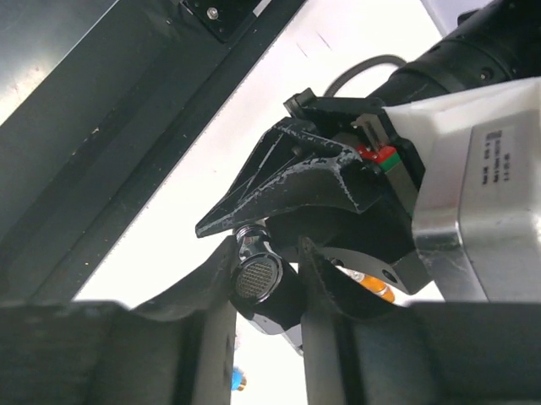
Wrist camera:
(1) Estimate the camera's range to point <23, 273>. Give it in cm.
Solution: About 35.8 cm
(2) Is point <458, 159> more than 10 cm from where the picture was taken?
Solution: Nope
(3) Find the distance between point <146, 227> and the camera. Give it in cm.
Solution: About 41.5 cm
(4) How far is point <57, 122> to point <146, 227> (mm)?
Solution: About 152 mm
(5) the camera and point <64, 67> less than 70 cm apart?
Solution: Yep
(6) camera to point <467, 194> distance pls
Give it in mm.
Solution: About 66 mm
